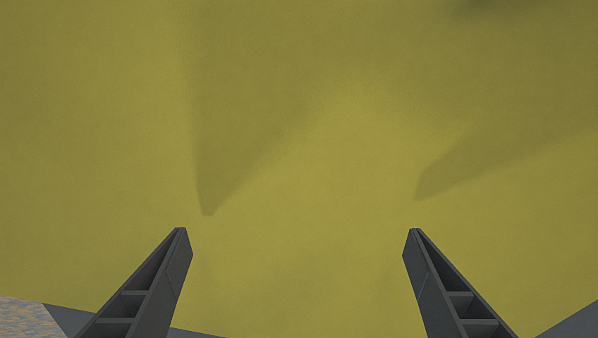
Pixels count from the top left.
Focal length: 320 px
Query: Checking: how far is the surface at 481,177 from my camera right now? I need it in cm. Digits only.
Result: 13.5
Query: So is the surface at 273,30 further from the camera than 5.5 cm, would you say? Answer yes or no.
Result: yes
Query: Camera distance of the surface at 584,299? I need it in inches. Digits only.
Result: 7.8
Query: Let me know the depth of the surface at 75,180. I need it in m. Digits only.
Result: 0.121
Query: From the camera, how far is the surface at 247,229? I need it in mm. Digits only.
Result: 142
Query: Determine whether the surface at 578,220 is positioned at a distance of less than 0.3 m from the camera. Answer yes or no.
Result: yes
